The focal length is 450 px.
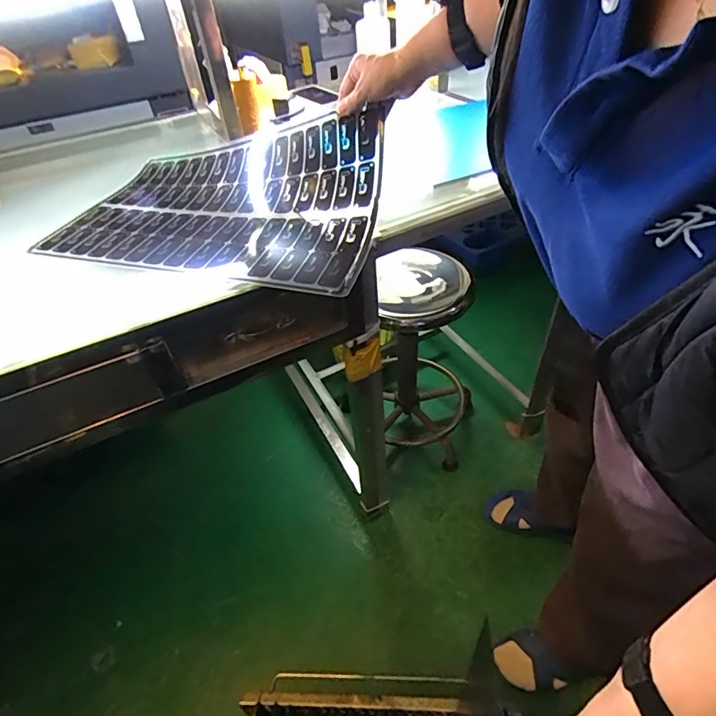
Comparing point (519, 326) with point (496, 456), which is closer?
point (496, 456)

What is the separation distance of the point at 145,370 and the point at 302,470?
79.5 centimetres

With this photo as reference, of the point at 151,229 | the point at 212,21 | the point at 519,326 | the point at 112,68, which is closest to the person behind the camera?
the point at 151,229

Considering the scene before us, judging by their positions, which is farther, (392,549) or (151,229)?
(392,549)

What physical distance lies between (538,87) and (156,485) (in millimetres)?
1186

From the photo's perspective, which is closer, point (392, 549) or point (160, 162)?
point (160, 162)

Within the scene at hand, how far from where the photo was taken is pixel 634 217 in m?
0.19

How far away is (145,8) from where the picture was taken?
69.73 inches

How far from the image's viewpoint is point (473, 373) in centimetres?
154.8

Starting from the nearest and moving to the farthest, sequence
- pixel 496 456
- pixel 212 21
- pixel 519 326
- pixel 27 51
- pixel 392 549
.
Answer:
pixel 212 21 → pixel 392 549 → pixel 496 456 → pixel 519 326 → pixel 27 51

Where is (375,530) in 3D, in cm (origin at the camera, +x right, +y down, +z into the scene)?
(4.2, 42.4, 111.2)

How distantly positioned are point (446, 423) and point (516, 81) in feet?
3.77

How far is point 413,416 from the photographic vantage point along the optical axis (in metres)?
1.30

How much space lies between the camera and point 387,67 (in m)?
0.55

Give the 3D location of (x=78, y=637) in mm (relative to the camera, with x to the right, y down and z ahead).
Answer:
(-616, 617, 1000)

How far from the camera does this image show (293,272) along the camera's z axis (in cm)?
55.5

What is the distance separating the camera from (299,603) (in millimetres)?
1060

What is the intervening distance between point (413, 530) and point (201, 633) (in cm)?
53.1

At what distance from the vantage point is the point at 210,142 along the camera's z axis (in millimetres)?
1130

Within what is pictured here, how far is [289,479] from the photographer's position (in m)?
1.27

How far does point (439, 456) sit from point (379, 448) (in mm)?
370

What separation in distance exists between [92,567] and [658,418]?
4.025 feet

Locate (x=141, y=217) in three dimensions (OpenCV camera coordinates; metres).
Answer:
(-0.345, -0.223, 0.721)
